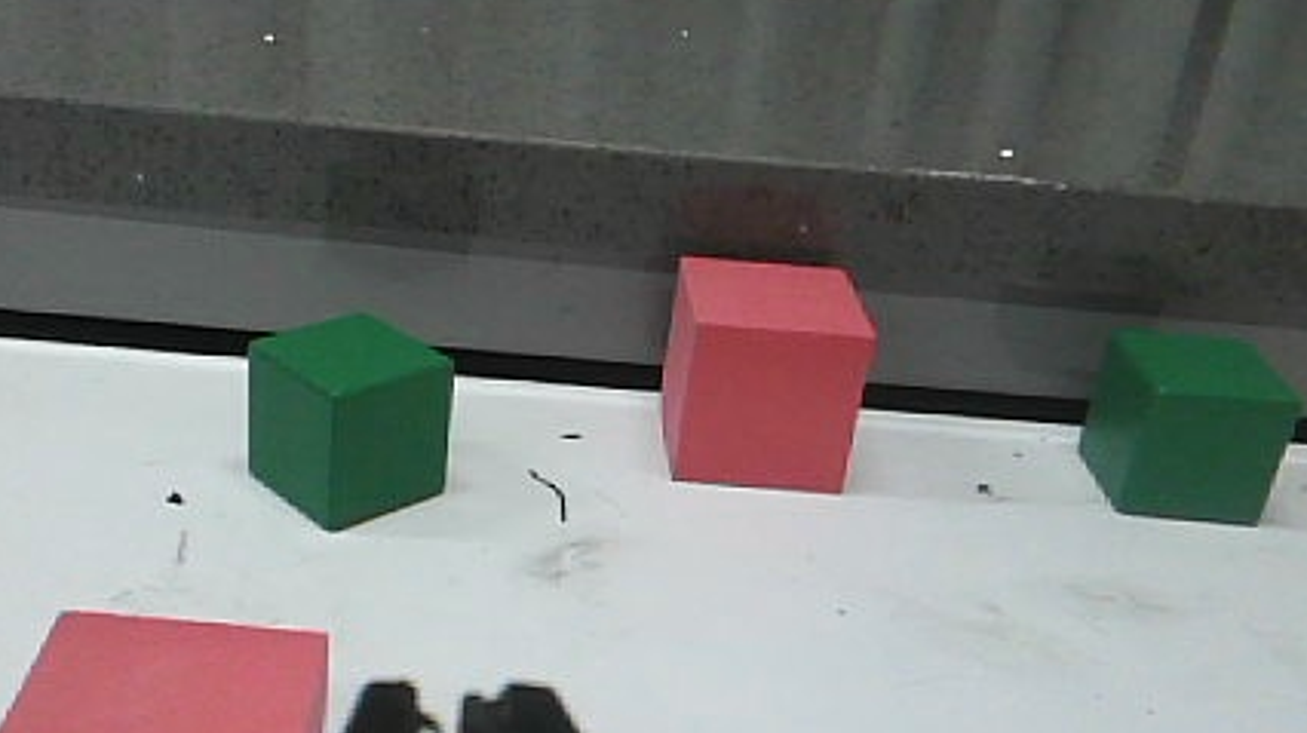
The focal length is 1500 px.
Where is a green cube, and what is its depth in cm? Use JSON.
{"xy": [345, 394], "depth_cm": 45.5}
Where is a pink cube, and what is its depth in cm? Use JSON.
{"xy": [768, 357], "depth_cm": 49.7}
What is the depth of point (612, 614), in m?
0.447
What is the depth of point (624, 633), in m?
0.439
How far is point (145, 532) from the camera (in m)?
0.467
